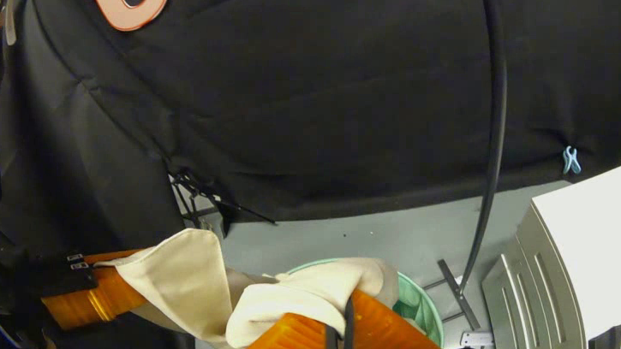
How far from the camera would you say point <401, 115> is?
825 mm.
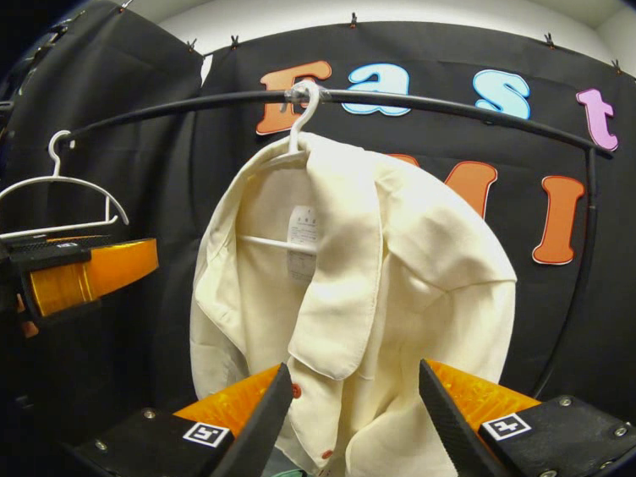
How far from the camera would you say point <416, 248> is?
168 mm.
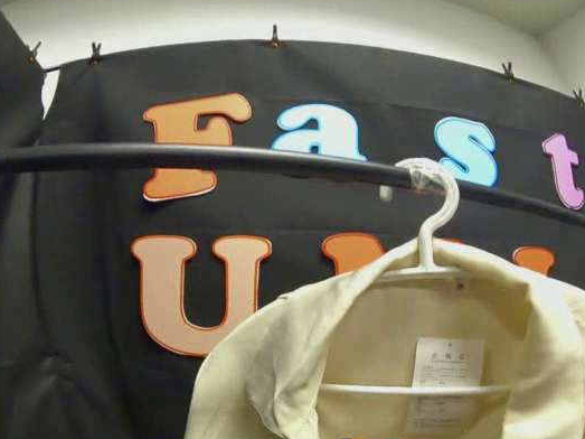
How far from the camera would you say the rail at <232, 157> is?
215 mm.
